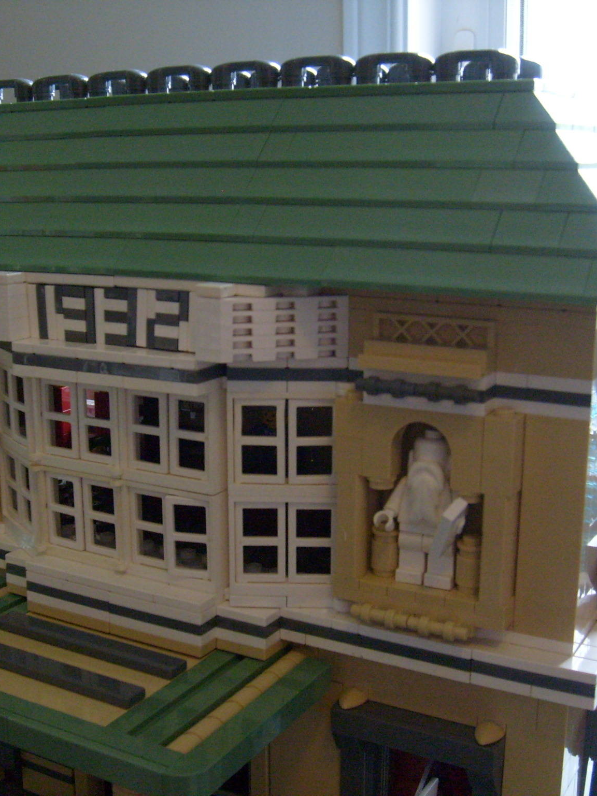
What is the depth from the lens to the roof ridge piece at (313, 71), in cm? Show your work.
Edges: (280, 71), (354, 69)
Actual size across the view ≈ 2.2 cm
Size in the image = √((354 - 280)² + (71 - 69)²) = 74 px
Focal length ≈ 1070 px
Distance = focal length × actual size / size in the image = 1070 × 2.2 / 74 = 31.8 cm
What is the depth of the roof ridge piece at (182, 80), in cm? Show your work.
Edges: (147, 80), (211, 77)
Actual size across the view ≈ 2.0 cm
Size in the image = √((211 - 147)² + (80 - 77)²) = 64 px
Distance = focal length × actual size / size in the image = 1070 × 2.0 / 64 = 33.4 cm
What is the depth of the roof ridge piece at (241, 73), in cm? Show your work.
Edges: (211, 76), (279, 72)
Actual size across the view ≈ 2.1 cm
Size in the image = √((279 - 211)² + (76 - 72)²) = 68 px
Distance = focal length × actual size / size in the image = 1070 × 2.1 / 68 = 33.0 cm
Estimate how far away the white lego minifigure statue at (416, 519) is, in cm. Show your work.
Edges: (435, 429), (407, 582)
Actual size across the view ≈ 4.2 cm
Size in the image = √((435 - 407)² + (582 - 429)²) = 156 px
Distance = focal length × actual size / size in the image = 1070 × 4.2 / 156 = 28.8 cm
